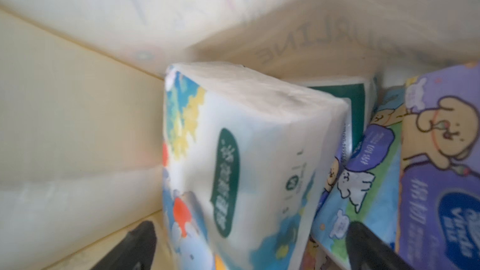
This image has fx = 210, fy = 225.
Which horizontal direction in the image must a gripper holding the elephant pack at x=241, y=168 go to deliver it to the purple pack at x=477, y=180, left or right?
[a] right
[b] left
a
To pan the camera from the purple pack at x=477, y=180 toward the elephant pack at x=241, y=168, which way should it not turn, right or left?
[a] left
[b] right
b
